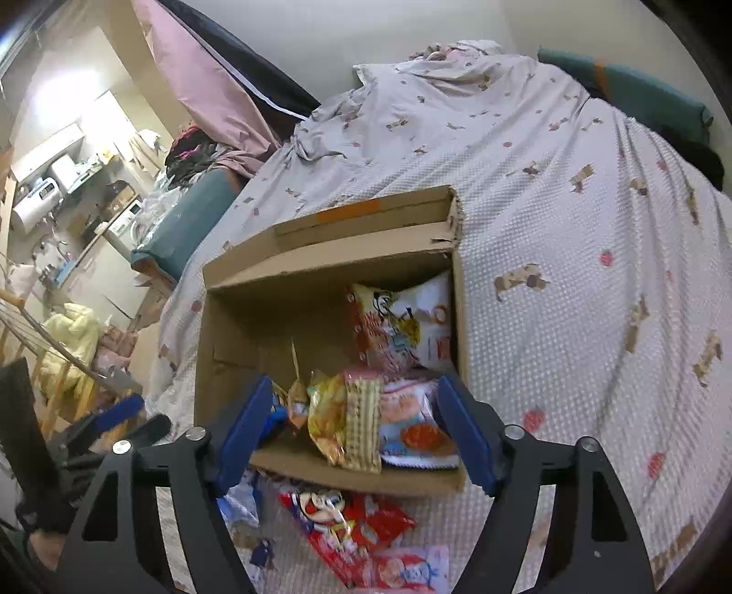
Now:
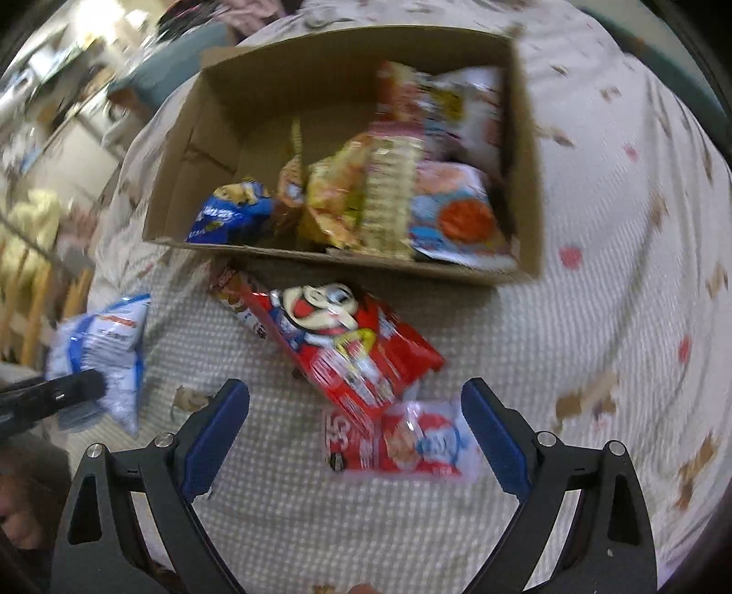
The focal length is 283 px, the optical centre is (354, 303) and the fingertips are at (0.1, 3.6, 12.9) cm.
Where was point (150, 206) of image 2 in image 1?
[194, 414]
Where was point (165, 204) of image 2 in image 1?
[206, 411]
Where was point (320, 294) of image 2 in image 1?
[320, 499]
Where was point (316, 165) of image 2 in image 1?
[312, 392]
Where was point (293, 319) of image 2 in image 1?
[306, 514]
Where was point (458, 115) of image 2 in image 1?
[414, 336]
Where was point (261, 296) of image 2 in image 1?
[286, 497]
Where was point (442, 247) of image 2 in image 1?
[407, 454]
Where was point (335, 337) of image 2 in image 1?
[330, 526]
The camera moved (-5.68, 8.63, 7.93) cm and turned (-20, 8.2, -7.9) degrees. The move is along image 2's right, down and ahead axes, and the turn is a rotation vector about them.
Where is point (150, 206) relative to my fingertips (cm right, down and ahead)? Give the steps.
In image 1: (194, 414)
Lens distortion: too large to triangulate
Depth by eye ≈ 17.9 cm
Right of the camera ≈ -16.9 cm
Down from the camera ≈ -8.1 cm
From the fingertips = (right, down, depth) - fingertips = (-16.9, -8.1, 17.9) - (0.1, 3.6, 12.9) = (-17.0, -11.7, 5.0) cm
Between the fingers? no
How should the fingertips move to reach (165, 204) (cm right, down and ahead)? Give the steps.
In image 1: (206, 411)
Lens distortion: too large to triangulate
Depth by eye ≈ 19.3 cm
Right of the camera ≈ -16.3 cm
Down from the camera ≈ -8.6 cm
From the fingertips = (right, down, depth) - fingertips = (-16.3, -8.6, 19.3) - (0.1, 3.6, 12.9) = (-16.4, -12.2, 6.4) cm
Between the fingers? no
